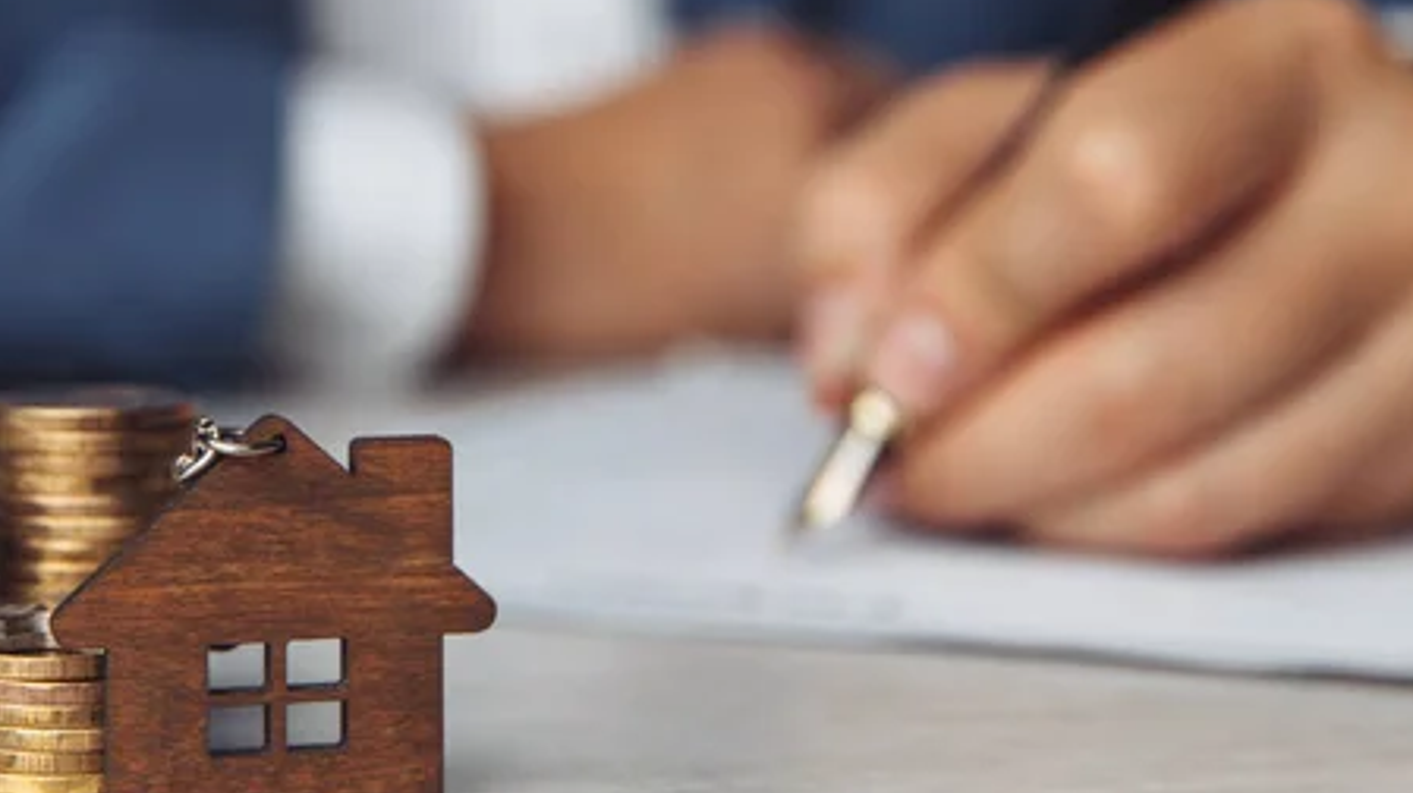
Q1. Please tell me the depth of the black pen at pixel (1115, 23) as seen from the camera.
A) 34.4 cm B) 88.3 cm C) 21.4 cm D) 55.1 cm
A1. D

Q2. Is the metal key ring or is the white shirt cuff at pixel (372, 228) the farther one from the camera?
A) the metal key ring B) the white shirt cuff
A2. B

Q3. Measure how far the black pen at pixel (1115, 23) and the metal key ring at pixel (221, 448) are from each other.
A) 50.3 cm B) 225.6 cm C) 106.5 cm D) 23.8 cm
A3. D

